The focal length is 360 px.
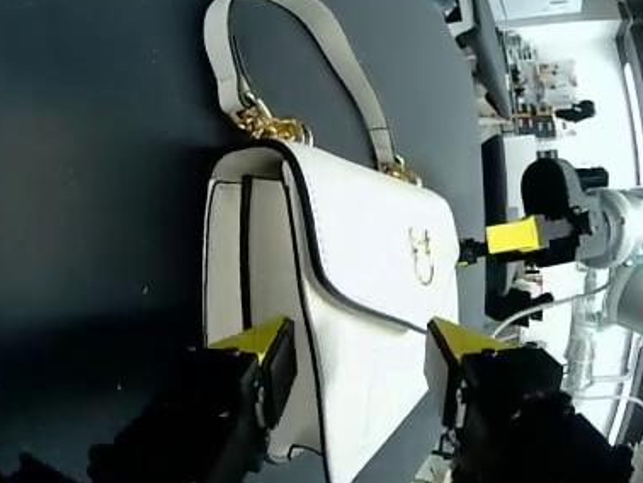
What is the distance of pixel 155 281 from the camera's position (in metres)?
0.126

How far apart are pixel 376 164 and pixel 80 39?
9.09 inches

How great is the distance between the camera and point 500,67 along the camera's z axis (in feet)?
5.853

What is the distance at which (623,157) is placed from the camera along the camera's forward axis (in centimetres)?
402.1

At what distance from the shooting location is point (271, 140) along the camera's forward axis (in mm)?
123

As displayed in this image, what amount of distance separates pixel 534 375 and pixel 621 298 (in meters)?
0.424

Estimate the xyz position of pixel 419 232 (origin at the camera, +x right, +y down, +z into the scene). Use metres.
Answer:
(0.055, -0.005, 0.200)

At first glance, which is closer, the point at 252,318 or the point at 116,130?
the point at 116,130

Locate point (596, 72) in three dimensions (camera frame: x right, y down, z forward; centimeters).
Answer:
(436.5, -259.1, 402.6)

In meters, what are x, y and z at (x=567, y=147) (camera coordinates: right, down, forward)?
(3.676, -1.331, 4.356)

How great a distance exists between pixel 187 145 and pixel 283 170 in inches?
1.83

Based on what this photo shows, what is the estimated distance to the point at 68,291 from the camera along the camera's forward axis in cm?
9.6

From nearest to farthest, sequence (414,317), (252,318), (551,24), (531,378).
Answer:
1. (531,378)
2. (252,318)
3. (414,317)
4. (551,24)

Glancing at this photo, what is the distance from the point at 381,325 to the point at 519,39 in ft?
19.286

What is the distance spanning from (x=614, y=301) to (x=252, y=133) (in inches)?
18.58

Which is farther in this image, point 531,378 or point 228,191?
point 228,191

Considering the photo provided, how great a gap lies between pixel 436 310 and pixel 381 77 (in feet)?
0.679

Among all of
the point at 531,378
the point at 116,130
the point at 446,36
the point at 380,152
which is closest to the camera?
the point at 531,378

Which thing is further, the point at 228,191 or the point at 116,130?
the point at 228,191

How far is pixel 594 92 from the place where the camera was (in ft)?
13.469

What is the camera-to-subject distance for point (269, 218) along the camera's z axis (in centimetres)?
12.9

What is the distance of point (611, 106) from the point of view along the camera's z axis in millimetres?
4007

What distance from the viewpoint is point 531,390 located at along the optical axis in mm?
67
